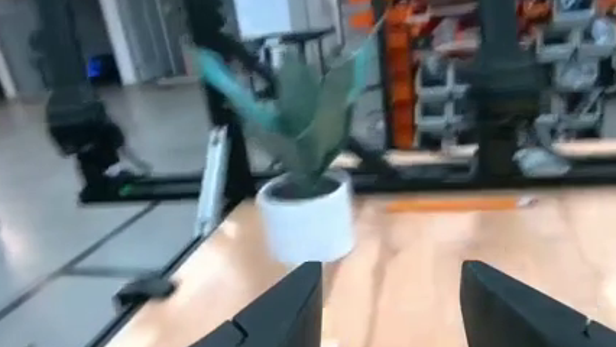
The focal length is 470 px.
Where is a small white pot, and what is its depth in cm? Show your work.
Pixel: (308, 227)
Edges: (264, 222), (351, 215)
Span in pixels = sqrt((351 - 264)^2 + (222 - 215)^2) = 87 px
Physical span: about 9.1 cm
Depth = focal length * physical span / span in pixels = 470 * 9.1 / 87 = 49.2 cm
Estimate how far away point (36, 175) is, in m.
4.006
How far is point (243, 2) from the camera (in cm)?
475.8
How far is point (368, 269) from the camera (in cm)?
46.8
